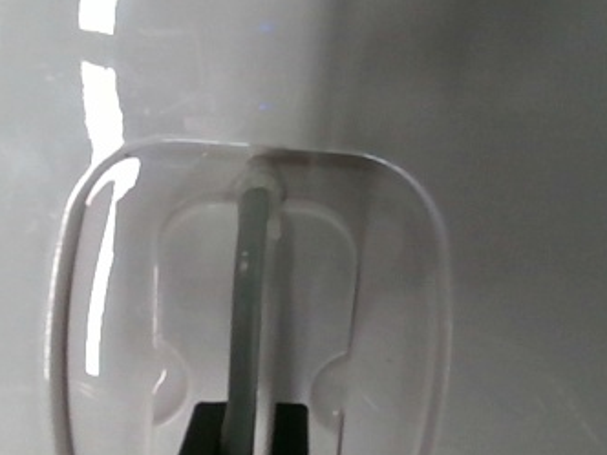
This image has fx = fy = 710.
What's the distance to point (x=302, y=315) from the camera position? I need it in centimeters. 22.8 centimeters
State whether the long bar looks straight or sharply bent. Straight
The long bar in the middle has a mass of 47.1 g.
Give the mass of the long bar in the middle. 47.1 g
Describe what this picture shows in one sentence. A long grey-green bar runs over a rounded, glossy, pale form on a shiny grey surface, with black gripper tips at the bottom edge.
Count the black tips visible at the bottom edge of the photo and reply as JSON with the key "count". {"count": 2}
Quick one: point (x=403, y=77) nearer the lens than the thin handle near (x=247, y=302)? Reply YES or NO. NO
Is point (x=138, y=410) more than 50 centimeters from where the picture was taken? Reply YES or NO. NO
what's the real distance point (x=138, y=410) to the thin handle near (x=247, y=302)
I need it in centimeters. 7.8 centimeters
